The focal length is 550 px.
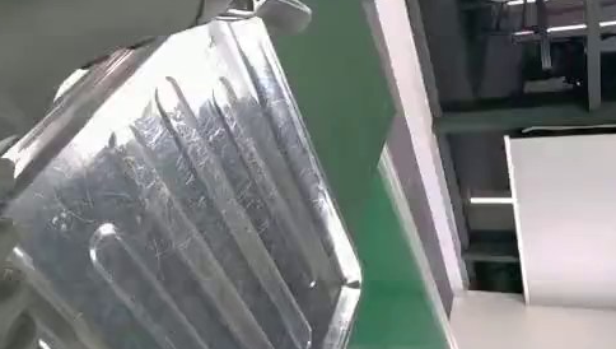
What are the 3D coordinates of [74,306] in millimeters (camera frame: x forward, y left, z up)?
(213, 90, -51)

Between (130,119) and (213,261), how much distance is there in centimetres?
9.6

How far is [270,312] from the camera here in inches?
13.86

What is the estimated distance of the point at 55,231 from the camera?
20.6 cm

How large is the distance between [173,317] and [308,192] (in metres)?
0.16

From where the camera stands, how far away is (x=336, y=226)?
0.42m

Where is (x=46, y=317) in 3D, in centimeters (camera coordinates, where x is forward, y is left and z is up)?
(20.0, 9.5, -5.2)

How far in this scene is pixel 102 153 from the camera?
0.23 m

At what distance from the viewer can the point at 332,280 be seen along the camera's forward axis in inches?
16.61

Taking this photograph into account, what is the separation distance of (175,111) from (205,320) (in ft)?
0.37

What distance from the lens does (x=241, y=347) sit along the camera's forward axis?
0.32m

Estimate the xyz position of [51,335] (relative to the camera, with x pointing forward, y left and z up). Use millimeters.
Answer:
(200, 93, -59)

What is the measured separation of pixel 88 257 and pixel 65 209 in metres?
0.02

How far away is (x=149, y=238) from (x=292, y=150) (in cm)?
14.7

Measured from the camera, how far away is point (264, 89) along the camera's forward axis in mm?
351

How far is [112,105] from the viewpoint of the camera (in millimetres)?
234

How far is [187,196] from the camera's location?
282 mm
